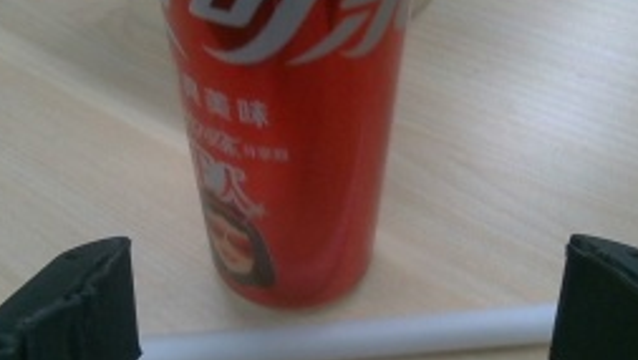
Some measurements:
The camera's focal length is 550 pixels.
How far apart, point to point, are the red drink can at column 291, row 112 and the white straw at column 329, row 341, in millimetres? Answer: Approximately 78 mm.
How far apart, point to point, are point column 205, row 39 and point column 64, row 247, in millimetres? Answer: Approximately 119 mm.
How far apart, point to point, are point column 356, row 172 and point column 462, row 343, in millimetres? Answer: Approximately 68 mm.
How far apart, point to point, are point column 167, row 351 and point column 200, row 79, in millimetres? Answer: Approximately 86 mm.
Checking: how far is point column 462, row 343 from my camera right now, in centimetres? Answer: Approximately 16.9 cm.
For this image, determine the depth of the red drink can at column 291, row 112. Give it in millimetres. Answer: Approximately 123 mm.
